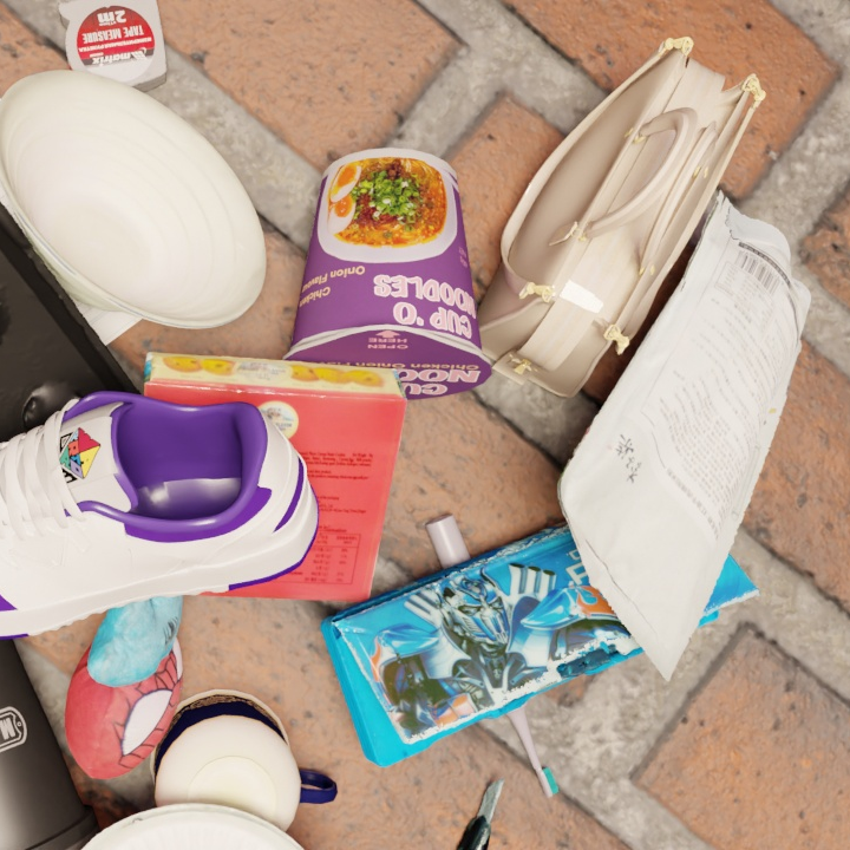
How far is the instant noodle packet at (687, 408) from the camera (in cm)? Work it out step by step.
Edges: (773, 226), (609, 606)
Physical size ≈ 24.0 cm
Apparent size = √((773 − 609)² + (606 − 226)²) = 414 px
Focal length ≈ 1080 px
Depth = focal length × physical size / apparent size = 1080 × 24.0 / 414 = 62.6 cm
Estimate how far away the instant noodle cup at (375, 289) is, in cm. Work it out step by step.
Edges: (408, 150), (408, 398)
Physical size ≈ 14.5 cm
Apparent size = 398 − 150 = 248 px
Depth = focal length × physical size / apparent size = 1080 × 14.5 / 248 = 63.1 cm
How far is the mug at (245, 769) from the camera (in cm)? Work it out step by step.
Edges: (154, 786), (337, 786)
Physical size ≈ 10.5 cm
Apparent size = 337 − 154 = 183 px
Depth = focal length × physical size / apparent size = 1080 × 10.5 / 183 = 62.0 cm
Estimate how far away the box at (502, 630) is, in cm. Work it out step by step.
Edges: (349, 713), (605, 599)
Physical size ≈ 16.4 cm
Apparent size = √((605 − 349)² + (713 − 599)²) = 280 px
Depth = focal length × physical size / apparent size = 1080 × 16.4 / 280 = 63.3 cm
